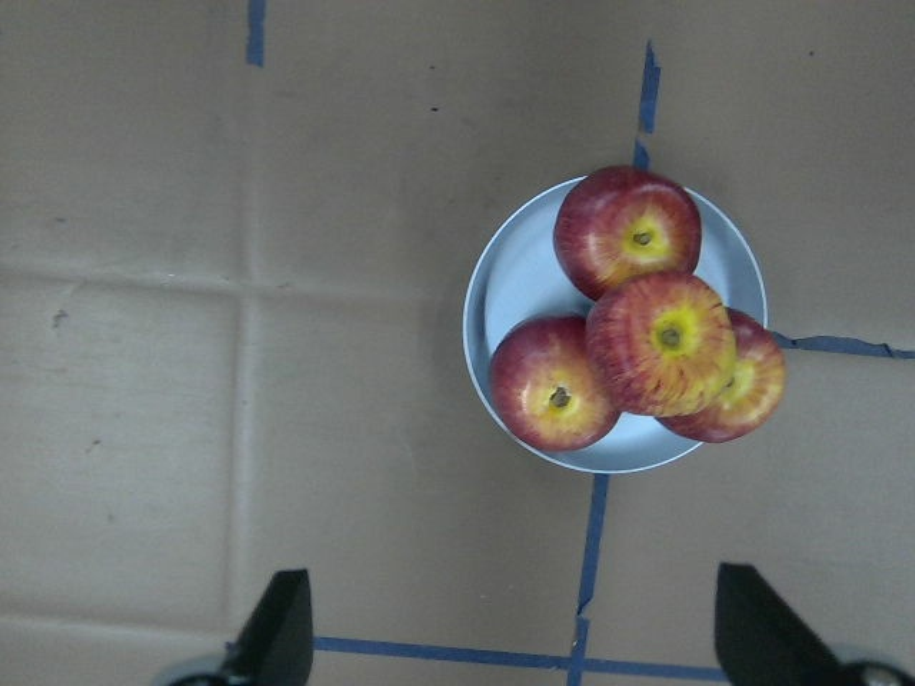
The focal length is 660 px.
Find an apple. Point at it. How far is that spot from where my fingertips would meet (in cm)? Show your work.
Where the fingertips would meet: at (509, 584), depth ≈ 16.0 cm
Apple: at (626, 222), depth ≈ 33.9 cm
Forward = object depth - fingertip depth = 33.9 - 16.0 = 17.9 cm
Right of the fingertips ≈ 7.3 cm
Down from the fingertips ≈ -12.1 cm
Straight-line distance = √(forward² + right² + down²) = √(17.9² + 7.3² + (-12.1)²) = 22.8 cm
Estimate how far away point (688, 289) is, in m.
0.296
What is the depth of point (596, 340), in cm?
30.6
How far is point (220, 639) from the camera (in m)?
0.451
